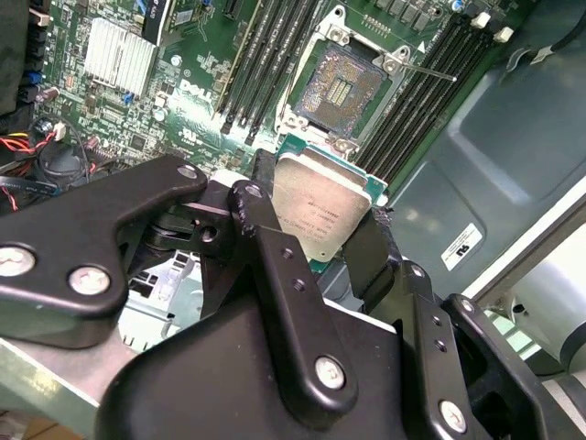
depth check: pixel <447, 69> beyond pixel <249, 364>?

Yes.

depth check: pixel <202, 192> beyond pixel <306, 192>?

No.

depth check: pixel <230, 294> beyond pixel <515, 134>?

No.

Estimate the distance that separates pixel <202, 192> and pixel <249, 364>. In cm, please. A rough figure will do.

Roughly 6 cm in a straight line.

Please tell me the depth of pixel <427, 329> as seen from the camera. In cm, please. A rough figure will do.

Depth: 9 cm.

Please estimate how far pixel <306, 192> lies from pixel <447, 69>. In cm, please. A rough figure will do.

Approximately 19 cm.

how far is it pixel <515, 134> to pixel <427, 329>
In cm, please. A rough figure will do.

Around 19 cm, point to point.

